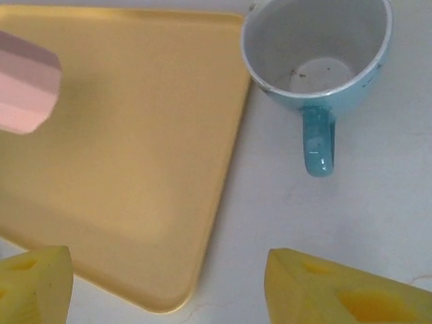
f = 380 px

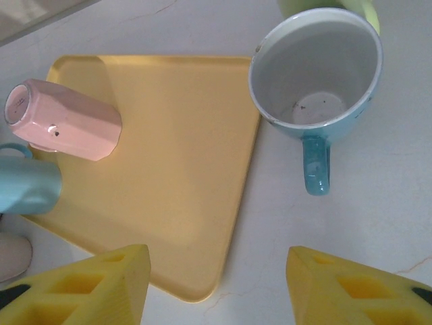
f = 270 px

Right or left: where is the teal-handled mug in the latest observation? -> right
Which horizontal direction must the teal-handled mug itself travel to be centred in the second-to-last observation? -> left
